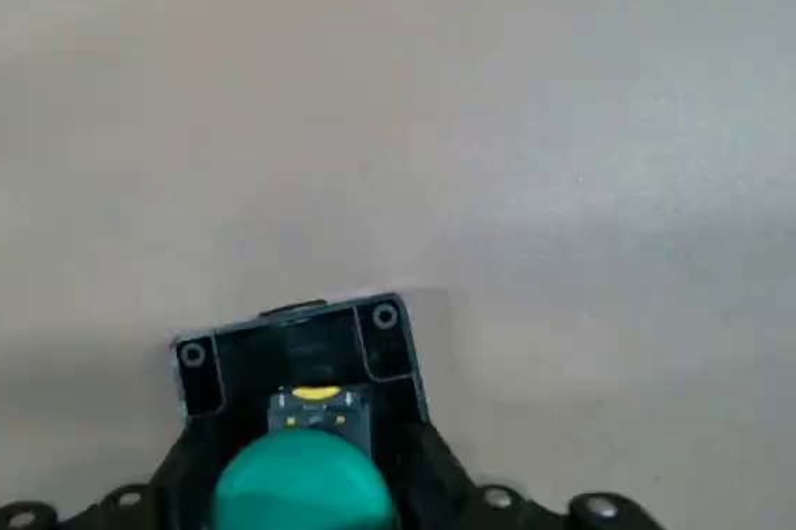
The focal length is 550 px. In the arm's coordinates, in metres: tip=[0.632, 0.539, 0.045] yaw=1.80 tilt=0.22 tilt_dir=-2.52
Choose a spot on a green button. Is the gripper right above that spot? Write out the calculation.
Green button: at (300, 508)
Spot straight below the gripper: (318, 432)
Error right in the image ≈ 0.000 m
Error up in the image ≈ -0.007 m
Image right, in the arm's axes = (cos(yaw), sin(yaw)) = (cos(1.80), sin(1.80)) = (-0.227, 0.974)
Image up, in the arm's axes = (-sin(yaw), cos(yaw)) = (-0.974, -0.227)
Move = error right * image right + error up * image up = 0.000 * (-0.227, 0.974) + (-0.007) * (-0.974, -0.227) = (0.007, 0.002) m
Goal = tip + move = (0.632, 0.539) + (0.007, 0.002) = (0.639, 0.541) m
Distance to move = sqrt(0.007^2 + 0.002^2) = 0.007 m
Lined up (within 0.02 m)? 0.007 < 0.02, so yes
